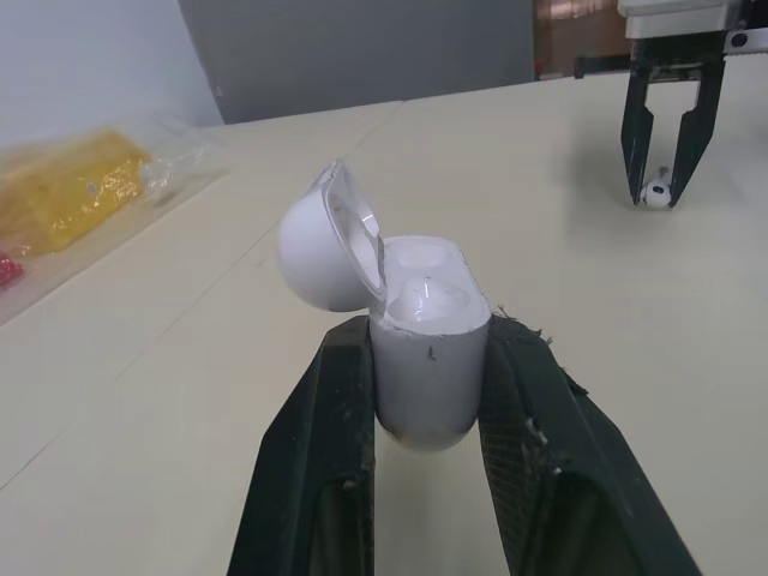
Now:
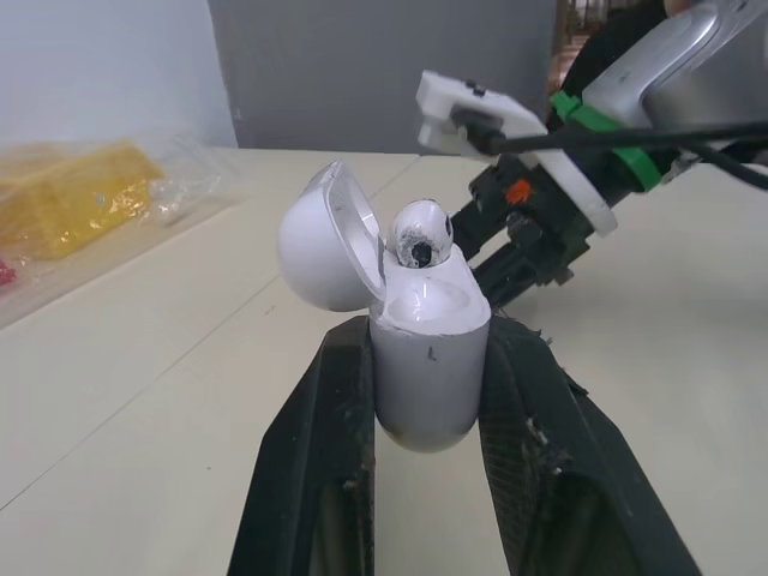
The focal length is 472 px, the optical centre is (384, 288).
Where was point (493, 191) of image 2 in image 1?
moved
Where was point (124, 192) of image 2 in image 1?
[110, 174]
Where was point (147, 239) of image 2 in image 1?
[139, 218]
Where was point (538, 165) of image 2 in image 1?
moved
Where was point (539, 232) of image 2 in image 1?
moved
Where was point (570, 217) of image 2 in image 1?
moved
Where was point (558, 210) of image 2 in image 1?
moved
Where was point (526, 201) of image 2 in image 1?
moved
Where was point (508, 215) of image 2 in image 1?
moved
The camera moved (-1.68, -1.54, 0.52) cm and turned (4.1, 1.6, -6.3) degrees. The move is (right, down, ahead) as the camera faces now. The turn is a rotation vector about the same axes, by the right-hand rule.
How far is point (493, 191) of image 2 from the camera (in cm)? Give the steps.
Same point in image 1: it moved, so can't triangulate
Depth: about 21.7 cm
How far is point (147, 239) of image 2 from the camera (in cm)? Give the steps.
Same point in image 1: (139, 218)
Lens distortion: small
Without the rotation = (139, 218) rotated by (-4.1, -1.6, 6.3) degrees = (132, 224)
Shift in x = 132 - 147 = -15 px
Pixels from centre = 132 - 384 = -252 px
Depth = (focal length * move right - pixels from centre * move ahead) / shift = (472 * (-1.68) - (-252) * 0.52) / (-15) = (-792.96 - (-131.04)) / (-15) = -661.92 / (-15) = 44.1 cm
